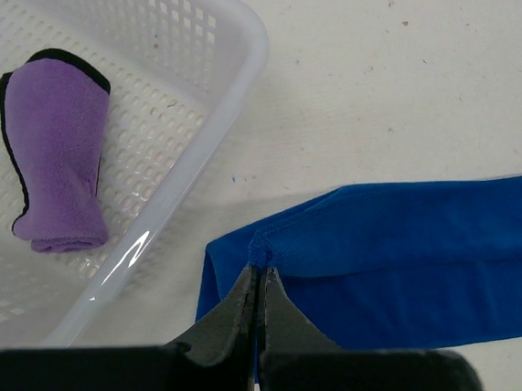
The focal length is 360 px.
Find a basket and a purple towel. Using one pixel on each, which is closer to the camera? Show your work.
Basket: at (181, 54), depth ≈ 28.9 cm
Purple towel: at (55, 97), depth ≈ 25.1 cm
Depths: 25.1 < 28.9
Closer to the camera: purple towel
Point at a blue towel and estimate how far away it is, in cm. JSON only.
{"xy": [433, 264], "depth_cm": 31.6}
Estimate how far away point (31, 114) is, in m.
0.245
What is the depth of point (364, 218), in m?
0.312
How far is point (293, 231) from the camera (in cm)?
30.3
